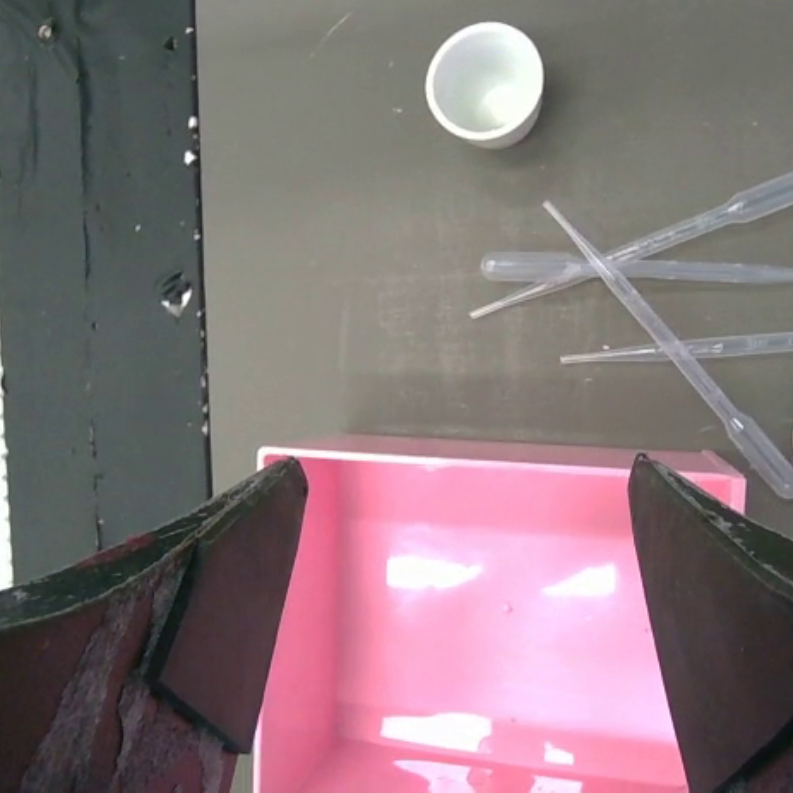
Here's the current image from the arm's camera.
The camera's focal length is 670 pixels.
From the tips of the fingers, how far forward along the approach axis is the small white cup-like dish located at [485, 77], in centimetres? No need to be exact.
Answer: approximately 20cm
